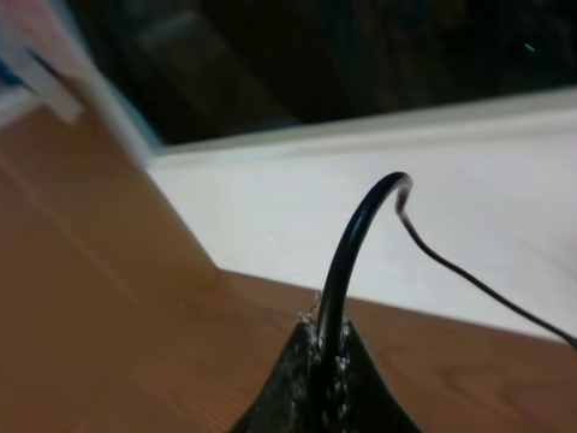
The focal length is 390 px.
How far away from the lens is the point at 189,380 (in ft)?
2.804

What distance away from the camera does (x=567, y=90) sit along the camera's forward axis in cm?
38.9

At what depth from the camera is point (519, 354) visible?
570 mm

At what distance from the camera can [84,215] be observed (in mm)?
914

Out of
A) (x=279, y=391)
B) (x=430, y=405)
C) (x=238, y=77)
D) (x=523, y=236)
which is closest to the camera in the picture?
(x=279, y=391)

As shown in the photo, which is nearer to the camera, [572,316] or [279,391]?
[279,391]

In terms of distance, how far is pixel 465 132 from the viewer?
44.1 cm

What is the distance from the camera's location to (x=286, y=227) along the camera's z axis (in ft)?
2.610

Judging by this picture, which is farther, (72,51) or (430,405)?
(72,51)

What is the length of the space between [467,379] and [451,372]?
26mm

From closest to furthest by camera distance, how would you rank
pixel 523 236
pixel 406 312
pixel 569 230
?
pixel 569 230 → pixel 523 236 → pixel 406 312

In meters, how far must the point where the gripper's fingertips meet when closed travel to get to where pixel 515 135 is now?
0.410

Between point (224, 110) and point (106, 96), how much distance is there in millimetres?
347

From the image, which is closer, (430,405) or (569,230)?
(569,230)

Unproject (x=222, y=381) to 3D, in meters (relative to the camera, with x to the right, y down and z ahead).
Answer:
(-0.132, 0.337, 0.806)

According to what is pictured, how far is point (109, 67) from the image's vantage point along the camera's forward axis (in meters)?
0.902

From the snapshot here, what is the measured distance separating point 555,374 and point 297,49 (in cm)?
60.0

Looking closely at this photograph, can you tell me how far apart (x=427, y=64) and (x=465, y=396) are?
0.475 meters

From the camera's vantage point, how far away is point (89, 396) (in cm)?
93.7

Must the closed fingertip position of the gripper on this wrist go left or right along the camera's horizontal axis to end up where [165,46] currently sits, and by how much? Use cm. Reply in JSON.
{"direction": "left", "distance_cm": 23.5}

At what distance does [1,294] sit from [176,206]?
0.405 meters

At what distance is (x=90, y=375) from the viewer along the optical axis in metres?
0.937

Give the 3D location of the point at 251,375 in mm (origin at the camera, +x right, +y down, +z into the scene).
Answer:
(-72, 318, 785)

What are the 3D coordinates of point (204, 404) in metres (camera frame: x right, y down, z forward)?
(-0.163, 0.371, 0.782)

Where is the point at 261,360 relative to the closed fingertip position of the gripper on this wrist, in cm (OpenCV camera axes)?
(-6.1, 26.0, 71.2)

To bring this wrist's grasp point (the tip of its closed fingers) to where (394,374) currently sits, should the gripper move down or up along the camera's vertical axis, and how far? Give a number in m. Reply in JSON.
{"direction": "down", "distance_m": 0.231}

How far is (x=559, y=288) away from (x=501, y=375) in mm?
162
